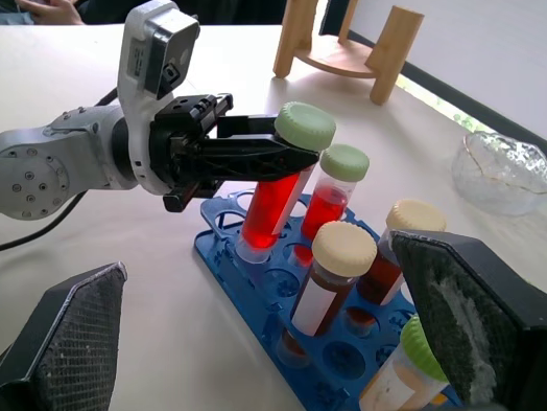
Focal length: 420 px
the green cap at x=303, y=124 grasp width:
0.033 metres.
